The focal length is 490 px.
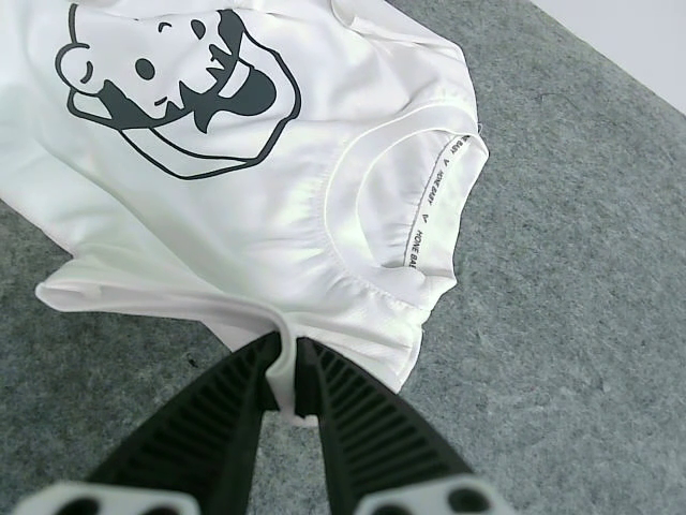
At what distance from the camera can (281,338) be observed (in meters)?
0.127

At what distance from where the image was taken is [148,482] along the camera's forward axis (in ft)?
0.258

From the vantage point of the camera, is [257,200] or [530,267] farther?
[530,267]

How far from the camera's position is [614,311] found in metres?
0.285

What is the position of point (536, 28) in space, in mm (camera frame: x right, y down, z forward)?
(156, -175, 382)

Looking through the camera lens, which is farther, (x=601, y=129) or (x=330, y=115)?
(x=601, y=129)

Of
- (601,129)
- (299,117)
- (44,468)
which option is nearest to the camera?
(44,468)

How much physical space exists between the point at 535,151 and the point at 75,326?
28.6cm

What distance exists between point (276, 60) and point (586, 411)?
0.791 ft

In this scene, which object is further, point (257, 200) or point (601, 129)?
point (601, 129)

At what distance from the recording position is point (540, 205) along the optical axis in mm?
306

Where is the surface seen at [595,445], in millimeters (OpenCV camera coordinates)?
(130, 96, 245)

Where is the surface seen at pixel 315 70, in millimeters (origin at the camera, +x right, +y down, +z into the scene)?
(-10, -96, 256)

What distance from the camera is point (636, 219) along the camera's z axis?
1.054ft

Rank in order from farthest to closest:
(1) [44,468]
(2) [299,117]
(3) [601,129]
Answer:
(3) [601,129] > (2) [299,117] > (1) [44,468]

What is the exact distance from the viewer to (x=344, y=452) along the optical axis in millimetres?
88

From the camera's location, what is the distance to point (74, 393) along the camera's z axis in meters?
0.194

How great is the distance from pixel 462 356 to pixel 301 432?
3.53 inches

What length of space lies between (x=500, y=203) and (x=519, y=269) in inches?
1.74

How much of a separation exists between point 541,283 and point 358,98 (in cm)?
14.6

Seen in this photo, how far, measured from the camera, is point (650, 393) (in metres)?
0.267

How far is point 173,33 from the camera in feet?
0.797

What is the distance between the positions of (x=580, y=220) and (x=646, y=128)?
11.5cm
